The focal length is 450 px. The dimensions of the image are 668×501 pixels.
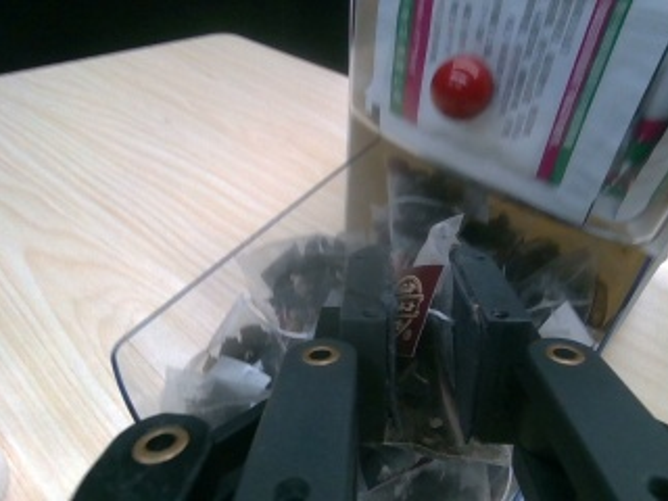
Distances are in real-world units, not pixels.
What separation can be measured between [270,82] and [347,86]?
0.08 meters

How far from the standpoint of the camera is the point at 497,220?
191 millimetres

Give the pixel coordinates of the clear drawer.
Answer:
(245, 282)

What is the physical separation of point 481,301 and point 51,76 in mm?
518

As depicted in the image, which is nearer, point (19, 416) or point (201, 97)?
point (19, 416)

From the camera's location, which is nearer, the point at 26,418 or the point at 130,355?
the point at 130,355

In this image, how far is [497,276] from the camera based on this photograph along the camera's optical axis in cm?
8.9

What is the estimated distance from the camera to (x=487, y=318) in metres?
0.07

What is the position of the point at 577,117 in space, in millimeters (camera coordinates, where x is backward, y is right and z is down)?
(-114, 64, -35)

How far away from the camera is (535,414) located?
0.213 feet

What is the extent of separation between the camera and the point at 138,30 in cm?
86.8

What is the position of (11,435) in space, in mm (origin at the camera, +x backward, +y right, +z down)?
(-190, -128, 74)

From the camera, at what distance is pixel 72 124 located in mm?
390

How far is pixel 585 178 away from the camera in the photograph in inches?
4.72

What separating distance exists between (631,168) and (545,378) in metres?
0.09

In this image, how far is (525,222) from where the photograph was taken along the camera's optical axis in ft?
0.60

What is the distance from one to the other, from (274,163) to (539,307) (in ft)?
0.80

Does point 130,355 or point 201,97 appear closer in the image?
point 130,355
